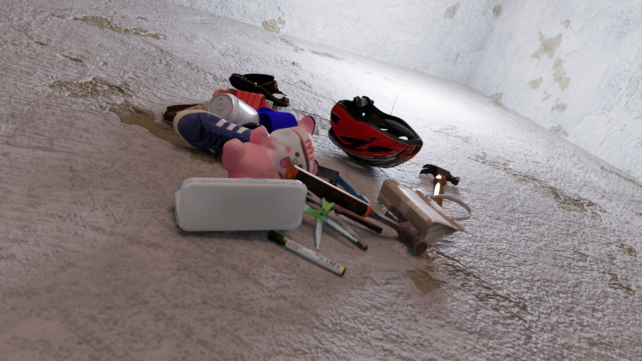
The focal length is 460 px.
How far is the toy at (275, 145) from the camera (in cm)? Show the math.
Opposite edges: (221, 159), (314, 145)
Real span across the view: about 18.9 cm
Apparent span = sqrt((314 - 221)^2 + (159 - 145)^2) = 94 px
Distance from the camera = focal length * real span / apparent span = 460 * 18.9 / 94 = 92.5 cm
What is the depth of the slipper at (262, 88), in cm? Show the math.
Opposite edges: (230, 75), (289, 101)
Real span across the view: about 19.5 cm
Apparent span = sqrt((289 - 230)^2 + (101 - 75)^2) = 64 px
Distance from the camera = focal length * real span / apparent span = 460 * 19.5 / 64 = 140.2 cm
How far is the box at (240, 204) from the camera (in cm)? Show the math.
Opposite edges: (174, 201), (305, 201)
Real span across the view: about 22.6 cm
Apparent span = 305 - 174 = 131 px
Distance from the camera = focal length * real span / apparent span = 460 * 22.6 / 131 = 79.4 cm
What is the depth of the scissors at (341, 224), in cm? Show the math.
Opposite edges: (307, 192), (382, 230)
Real span across the view: about 16.6 cm
Apparent span = sqrt((382 - 307)^2 + (230 - 192)^2) = 84 px
Distance from the camera = focal length * real span / apparent span = 460 * 16.6 / 84 = 90.9 cm
